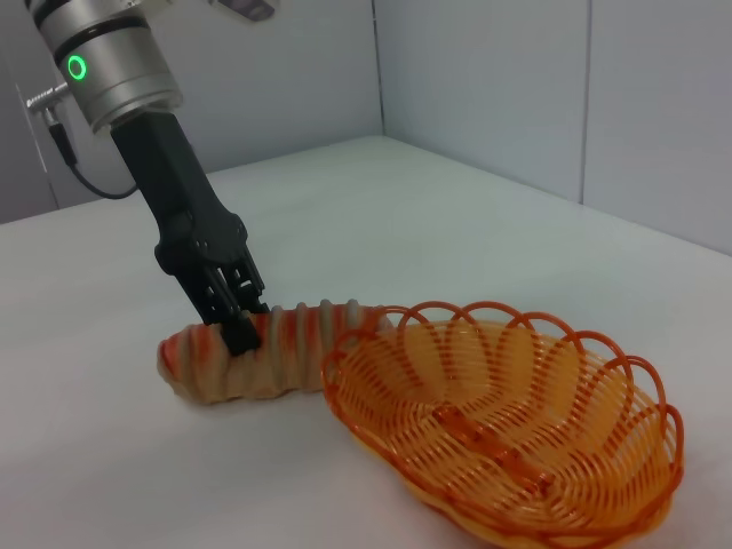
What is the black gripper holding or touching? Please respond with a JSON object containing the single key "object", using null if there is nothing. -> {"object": "long, ridged tan and red item resembling a loaf of bread"}
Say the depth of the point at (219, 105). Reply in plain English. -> Roughly 0.922 m from the viewpoint.
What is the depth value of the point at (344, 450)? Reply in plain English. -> The point at (344, 450) sits about 0.391 m away.
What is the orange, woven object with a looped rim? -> It is a basket.
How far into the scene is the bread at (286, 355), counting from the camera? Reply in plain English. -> Looks like 0.432 m.
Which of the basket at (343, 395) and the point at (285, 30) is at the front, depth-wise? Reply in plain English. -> The basket at (343, 395) sits closer.
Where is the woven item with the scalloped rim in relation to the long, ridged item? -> The woven item is next to the right end of the long, ridged item, partly in front of it.
